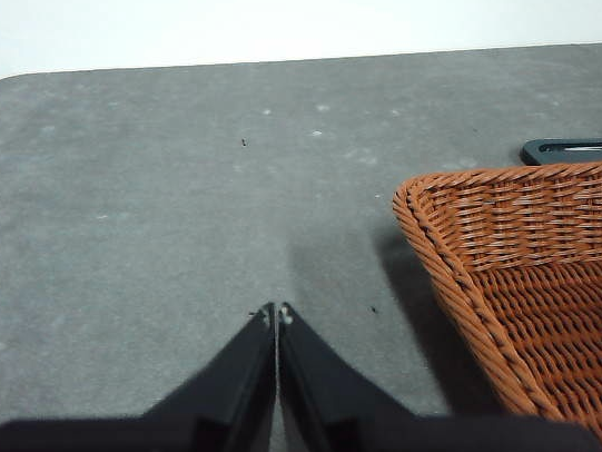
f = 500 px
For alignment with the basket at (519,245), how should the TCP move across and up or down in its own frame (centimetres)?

It's 15.1 centimetres right and 5.5 centimetres down in the gripper's frame.

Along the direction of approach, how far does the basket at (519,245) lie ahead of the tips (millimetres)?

175 millimetres along the approach axis.

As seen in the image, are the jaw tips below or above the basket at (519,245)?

The jaw tips appear below the basket at (519,245) in the image.

